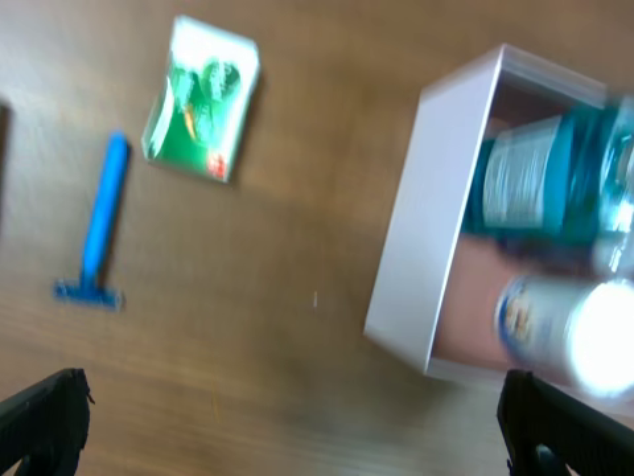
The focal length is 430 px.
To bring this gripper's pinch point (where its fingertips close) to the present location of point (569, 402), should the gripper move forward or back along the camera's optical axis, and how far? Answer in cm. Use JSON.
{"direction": "back", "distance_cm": 1.8}

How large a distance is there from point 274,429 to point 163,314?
12.1 centimetres

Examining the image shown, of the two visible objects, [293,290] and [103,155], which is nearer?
[103,155]

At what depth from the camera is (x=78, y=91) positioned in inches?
10.99

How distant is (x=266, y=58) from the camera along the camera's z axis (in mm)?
312

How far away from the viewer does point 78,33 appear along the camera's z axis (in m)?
0.278

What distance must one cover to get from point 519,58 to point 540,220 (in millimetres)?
176

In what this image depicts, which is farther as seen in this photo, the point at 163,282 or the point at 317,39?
the point at 317,39

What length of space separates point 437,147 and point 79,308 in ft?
0.880

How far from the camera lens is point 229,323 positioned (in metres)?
0.311

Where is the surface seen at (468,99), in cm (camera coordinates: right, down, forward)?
(9.6, -8.8, 27.7)

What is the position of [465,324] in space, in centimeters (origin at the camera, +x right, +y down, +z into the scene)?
(12.3, 7.2, 36.1)

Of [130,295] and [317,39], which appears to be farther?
[317,39]

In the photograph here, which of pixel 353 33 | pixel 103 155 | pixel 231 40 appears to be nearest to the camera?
pixel 103 155

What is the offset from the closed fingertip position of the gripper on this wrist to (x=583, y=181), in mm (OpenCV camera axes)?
(151, -65, 145)

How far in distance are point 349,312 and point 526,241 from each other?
0.135 metres

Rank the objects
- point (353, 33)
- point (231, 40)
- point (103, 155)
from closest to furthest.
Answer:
point (103, 155)
point (231, 40)
point (353, 33)

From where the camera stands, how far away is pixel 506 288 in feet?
1.217

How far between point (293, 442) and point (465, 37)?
1.147 feet

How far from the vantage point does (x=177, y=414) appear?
30.3cm

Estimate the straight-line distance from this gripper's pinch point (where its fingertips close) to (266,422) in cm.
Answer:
25.1

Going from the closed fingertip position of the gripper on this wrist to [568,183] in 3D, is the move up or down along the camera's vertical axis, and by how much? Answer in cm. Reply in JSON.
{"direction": "up", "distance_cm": 6.5}

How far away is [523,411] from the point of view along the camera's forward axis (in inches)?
3.47

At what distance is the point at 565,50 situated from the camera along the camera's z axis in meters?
0.381

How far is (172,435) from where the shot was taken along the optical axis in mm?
302

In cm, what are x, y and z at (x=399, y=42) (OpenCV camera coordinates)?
(6.4, -15.3, 33.9)

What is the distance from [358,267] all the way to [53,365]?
0.227 m
